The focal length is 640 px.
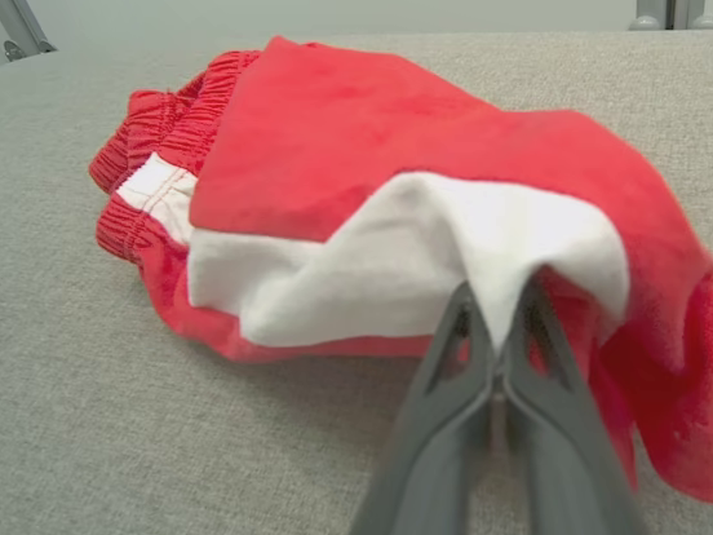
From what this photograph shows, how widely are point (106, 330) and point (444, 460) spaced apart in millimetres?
229

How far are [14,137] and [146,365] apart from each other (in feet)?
0.889

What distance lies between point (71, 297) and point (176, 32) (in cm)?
85.0

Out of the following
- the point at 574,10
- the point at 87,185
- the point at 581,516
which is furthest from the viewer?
the point at 574,10

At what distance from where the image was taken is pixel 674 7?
70.2cm

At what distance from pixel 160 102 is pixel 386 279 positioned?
0.723 feet

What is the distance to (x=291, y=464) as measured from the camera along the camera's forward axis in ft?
0.677

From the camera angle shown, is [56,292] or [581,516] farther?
[56,292]

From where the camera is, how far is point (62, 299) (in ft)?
0.981

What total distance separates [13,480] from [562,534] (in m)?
0.227

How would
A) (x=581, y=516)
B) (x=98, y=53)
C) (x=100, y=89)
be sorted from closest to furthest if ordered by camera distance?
1. (x=581, y=516)
2. (x=100, y=89)
3. (x=98, y=53)

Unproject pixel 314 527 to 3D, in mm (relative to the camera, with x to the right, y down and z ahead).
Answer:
(-11, 75, 191)

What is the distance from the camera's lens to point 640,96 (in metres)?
0.310

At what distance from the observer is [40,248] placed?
334mm

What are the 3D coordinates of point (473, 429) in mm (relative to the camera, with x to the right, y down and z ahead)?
(14, 20, 77)

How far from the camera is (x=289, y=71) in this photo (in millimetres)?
238

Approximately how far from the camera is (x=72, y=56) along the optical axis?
1.943 ft

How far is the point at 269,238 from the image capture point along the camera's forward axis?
16.7 cm

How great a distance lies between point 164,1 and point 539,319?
1.058 meters

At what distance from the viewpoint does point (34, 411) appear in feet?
0.843

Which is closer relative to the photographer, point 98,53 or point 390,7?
point 98,53

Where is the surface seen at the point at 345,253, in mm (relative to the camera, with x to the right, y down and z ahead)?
(-2, -2, 123)

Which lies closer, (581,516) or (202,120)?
(581,516)
